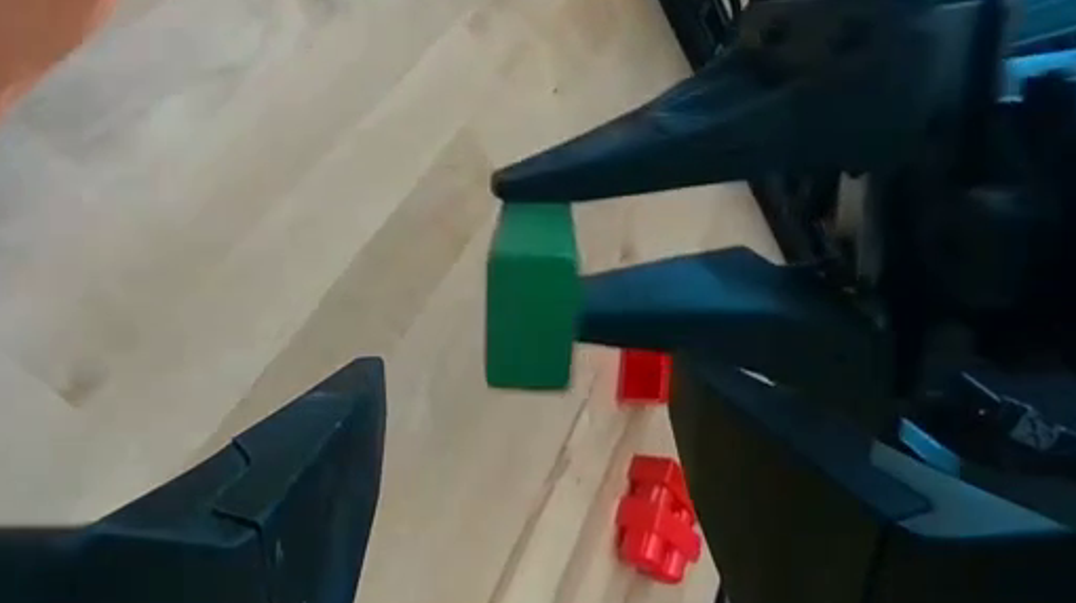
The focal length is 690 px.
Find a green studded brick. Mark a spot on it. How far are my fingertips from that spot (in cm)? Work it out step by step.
Where the fingertips would meet: at (522, 398), depth ≈ 11.0 cm
Green studded brick: at (530, 260), depth ≈ 10.8 cm
Ahead = object depth − fingertip depth = 10.8 − 11.0 = -0.2 cm
Right of the fingertips ≈ 0.1 cm
Down from the fingertips ≈ -2.2 cm
Distance = √(ahead² + right² + down²) = √((-0.2)² + 0.1² + (-2.2)²) = 2.2 cm
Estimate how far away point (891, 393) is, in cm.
13.8
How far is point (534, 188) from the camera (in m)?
0.139
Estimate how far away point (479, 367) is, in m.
0.401
